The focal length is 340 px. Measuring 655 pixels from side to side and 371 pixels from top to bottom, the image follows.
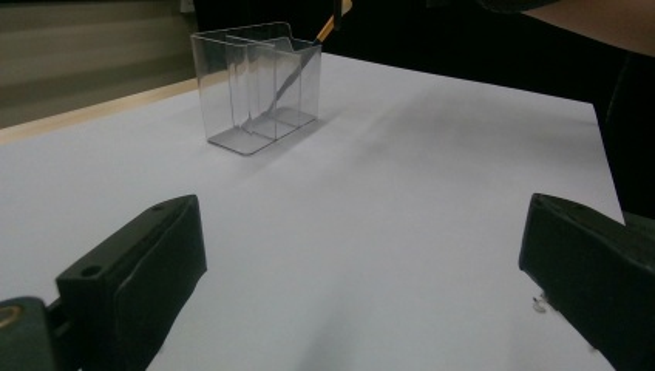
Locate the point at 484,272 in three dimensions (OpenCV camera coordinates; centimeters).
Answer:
(10.0, 5.6, 21.4)

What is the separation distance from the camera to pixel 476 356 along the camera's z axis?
0.166 meters

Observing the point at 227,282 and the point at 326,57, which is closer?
the point at 227,282

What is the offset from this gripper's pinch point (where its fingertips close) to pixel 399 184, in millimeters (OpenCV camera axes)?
(53, -8, 180)

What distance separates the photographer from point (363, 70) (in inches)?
23.85

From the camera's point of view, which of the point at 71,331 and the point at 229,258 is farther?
the point at 229,258

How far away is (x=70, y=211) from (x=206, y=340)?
0.156 m

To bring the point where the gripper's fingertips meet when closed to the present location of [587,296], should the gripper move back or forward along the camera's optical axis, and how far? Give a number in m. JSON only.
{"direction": "back", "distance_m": 0.049}

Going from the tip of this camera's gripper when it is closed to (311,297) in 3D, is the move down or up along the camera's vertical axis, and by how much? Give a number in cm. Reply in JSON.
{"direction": "down", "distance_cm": 5.5}

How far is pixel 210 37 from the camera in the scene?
11.95 inches

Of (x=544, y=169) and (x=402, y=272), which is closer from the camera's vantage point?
(x=402, y=272)

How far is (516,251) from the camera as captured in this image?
9.18 inches

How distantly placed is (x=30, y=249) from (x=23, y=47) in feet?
4.545

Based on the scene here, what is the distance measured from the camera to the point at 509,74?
851 mm

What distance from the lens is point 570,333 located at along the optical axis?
181 mm

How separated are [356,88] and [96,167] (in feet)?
1.172

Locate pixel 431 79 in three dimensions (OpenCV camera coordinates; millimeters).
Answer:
(180, -184, 580)

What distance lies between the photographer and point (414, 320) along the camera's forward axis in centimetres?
18.1

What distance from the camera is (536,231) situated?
0.242ft

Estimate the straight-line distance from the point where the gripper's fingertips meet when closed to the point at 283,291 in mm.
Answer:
100

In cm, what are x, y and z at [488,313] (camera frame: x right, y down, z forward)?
(9.1, 7.2, 18.9)

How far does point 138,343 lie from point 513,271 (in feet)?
0.723

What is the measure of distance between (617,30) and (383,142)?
253 millimetres

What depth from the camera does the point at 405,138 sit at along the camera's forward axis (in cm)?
37.6

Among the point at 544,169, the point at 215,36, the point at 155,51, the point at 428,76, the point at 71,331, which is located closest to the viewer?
the point at 71,331

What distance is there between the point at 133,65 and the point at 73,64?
240mm

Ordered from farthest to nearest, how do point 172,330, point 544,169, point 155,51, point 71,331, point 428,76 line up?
point 155,51 → point 428,76 → point 544,169 → point 172,330 → point 71,331
